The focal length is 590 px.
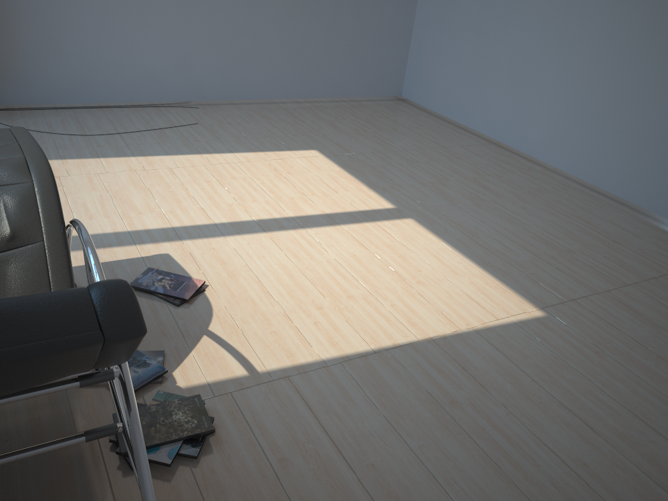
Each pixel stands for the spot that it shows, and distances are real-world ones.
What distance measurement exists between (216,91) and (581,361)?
4.40m

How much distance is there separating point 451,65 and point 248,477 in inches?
206

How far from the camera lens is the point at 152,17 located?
5264mm

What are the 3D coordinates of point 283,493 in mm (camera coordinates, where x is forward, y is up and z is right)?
(1937, -794, -166)

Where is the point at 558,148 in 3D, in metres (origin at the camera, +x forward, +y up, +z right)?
(5.20, 0.89, 1.96)

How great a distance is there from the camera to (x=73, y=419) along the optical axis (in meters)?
2.11

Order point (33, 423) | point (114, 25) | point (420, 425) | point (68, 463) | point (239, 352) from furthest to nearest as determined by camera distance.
point (114, 25) > point (239, 352) > point (420, 425) > point (33, 423) > point (68, 463)

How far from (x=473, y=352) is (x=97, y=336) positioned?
1.99 meters

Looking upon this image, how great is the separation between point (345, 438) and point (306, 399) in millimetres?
240

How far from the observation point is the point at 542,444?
227 centimetres

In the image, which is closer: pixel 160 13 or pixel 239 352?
pixel 239 352

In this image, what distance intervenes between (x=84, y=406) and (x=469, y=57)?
508 centimetres

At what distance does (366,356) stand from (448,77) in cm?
444

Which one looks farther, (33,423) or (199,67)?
(199,67)

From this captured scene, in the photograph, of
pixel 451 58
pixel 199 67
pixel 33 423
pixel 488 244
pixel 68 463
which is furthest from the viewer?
pixel 451 58

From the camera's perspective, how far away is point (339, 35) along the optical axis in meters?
6.24

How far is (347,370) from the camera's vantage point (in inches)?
99.5

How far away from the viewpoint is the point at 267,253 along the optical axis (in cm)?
334

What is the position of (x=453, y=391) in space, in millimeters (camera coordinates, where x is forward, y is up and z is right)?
(2483, -590, 497)

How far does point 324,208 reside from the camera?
3987 mm

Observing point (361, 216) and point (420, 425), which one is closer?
point (420, 425)

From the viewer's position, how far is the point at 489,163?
5263 millimetres

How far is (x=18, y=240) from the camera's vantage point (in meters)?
2.12
